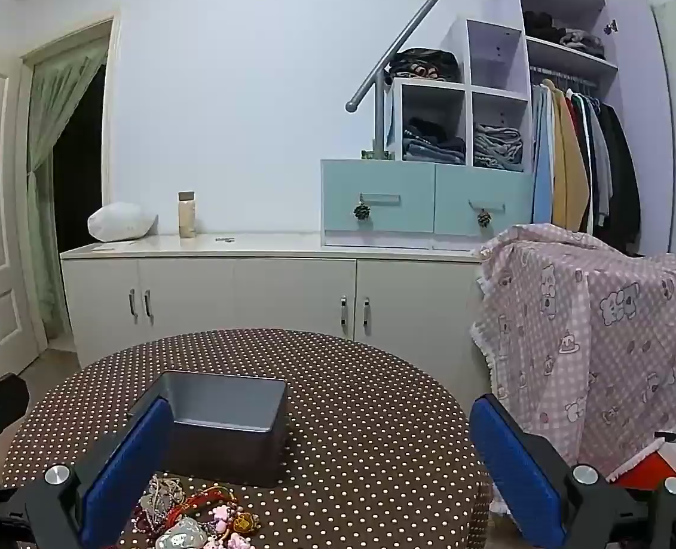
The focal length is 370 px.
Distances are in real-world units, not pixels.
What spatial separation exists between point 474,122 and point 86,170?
2.227 metres

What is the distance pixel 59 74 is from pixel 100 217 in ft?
3.999

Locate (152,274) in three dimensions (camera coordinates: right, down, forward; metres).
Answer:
(-0.633, -0.006, 1.154)

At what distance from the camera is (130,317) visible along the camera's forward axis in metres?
1.190

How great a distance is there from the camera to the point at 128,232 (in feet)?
4.607

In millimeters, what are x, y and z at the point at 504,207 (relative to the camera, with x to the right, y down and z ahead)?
(570, -233, 1159)

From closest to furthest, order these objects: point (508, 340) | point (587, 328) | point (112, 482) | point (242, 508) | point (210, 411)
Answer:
point (112, 482), point (242, 508), point (210, 411), point (587, 328), point (508, 340)

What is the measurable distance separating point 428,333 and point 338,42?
4.127ft

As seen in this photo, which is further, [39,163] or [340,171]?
[39,163]

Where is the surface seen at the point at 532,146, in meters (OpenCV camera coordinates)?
(0.683, -0.455, 1.115)

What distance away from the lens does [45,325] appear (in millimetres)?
1927

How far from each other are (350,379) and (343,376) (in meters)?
0.015

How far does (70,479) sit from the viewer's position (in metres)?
0.057

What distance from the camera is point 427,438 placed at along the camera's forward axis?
14.39 inches

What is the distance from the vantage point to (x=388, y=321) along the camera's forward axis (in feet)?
3.825

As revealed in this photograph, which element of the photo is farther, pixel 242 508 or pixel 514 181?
pixel 514 181

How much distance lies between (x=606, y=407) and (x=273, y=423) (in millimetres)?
859

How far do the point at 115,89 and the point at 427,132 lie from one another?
150.7 cm

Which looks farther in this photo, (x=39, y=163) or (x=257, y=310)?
(x=39, y=163)

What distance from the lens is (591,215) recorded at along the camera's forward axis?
41.92 inches

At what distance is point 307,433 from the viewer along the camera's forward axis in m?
0.379

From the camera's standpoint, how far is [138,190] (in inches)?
61.18

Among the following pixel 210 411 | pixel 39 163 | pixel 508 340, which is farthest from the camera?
pixel 39 163
